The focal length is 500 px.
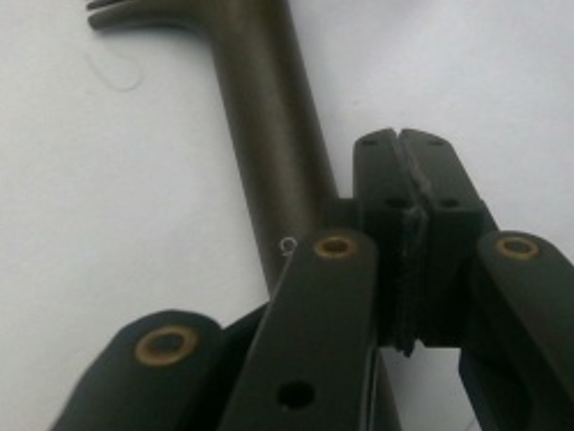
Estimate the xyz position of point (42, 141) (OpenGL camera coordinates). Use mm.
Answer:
(-52, 16, -117)

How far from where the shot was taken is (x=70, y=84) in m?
0.119

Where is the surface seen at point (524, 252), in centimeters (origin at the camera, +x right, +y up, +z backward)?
(3.6, -0.6, -7.1)

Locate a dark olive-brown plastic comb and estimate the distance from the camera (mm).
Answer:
(261, 118), 105 mm

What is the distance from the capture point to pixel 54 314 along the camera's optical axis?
111 millimetres

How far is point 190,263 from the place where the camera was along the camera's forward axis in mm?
111

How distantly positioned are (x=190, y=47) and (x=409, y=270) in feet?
0.246

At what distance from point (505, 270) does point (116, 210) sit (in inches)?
3.23

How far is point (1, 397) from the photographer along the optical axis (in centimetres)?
10.9

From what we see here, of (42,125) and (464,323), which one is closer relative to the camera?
(464,323)

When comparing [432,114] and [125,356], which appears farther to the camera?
[432,114]

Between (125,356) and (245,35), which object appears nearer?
(125,356)

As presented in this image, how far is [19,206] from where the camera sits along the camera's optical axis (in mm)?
115

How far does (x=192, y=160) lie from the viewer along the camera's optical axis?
0.378 ft

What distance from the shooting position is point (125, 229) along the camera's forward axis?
11.3cm

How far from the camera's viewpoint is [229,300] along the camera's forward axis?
110 mm

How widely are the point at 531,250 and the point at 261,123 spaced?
0.059 metres

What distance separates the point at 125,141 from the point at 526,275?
0.290 ft
